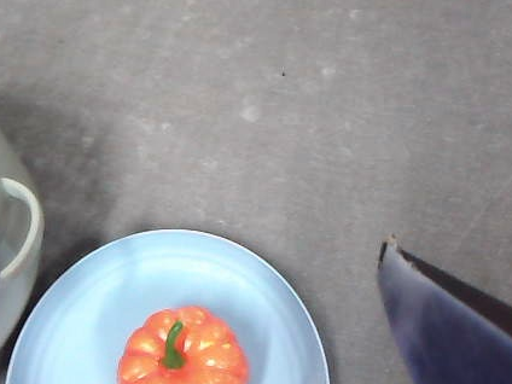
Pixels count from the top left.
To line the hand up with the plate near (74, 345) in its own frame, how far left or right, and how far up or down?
Go 7.8 cm to the left and 18.4 cm down.
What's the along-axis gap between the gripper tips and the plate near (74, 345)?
The plate near (74, 345): 18.2 cm.
